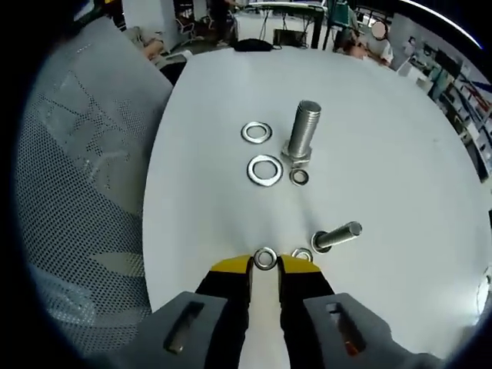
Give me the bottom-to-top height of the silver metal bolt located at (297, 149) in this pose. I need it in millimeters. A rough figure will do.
Its top is 68 mm up.

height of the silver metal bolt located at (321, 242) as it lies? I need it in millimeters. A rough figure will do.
It's 62 mm tall.

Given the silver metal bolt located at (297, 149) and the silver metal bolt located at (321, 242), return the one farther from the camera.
The farther one is the silver metal bolt located at (297, 149).

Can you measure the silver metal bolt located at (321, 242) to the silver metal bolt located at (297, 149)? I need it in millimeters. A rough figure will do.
The distance is about 85 mm.

